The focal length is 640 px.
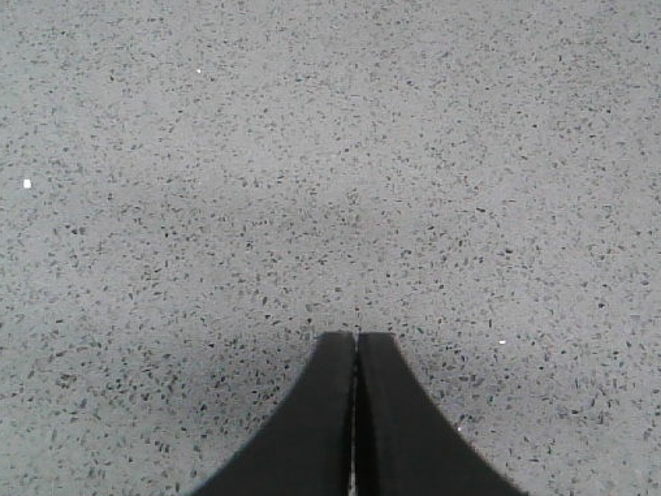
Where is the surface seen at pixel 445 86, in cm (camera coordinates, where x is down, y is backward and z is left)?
(-8.6, -33.6, -6.1)

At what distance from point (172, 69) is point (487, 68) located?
0.170 m

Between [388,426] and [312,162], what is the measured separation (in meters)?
0.243

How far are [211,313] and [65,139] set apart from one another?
0.406 ft

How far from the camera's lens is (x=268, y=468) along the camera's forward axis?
2.87 inches

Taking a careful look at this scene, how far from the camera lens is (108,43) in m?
0.356

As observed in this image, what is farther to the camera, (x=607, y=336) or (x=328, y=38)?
(x=328, y=38)

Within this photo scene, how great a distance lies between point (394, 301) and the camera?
0.924 ft

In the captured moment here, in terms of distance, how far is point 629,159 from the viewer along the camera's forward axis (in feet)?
1.024

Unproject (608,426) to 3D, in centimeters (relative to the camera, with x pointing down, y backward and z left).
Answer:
(7.1, -25.5, -11.0)

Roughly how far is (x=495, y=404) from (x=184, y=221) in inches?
6.32

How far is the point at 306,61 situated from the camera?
34.6cm

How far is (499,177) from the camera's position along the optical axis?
30.9cm

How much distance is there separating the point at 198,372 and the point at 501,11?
0.257m

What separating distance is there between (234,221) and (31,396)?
11.0 cm

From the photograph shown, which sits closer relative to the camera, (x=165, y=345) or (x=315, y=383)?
(x=315, y=383)

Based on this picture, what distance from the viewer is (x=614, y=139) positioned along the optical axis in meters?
0.318

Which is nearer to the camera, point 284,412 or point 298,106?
point 284,412

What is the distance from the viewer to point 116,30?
0.360 m

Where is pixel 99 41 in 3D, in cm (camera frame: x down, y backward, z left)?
(-11.4, -35.7, 12.7)

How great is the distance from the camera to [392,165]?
314 mm

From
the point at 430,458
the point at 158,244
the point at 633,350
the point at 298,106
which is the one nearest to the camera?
the point at 430,458

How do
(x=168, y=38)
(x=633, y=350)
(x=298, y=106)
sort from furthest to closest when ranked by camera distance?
(x=168, y=38), (x=298, y=106), (x=633, y=350)
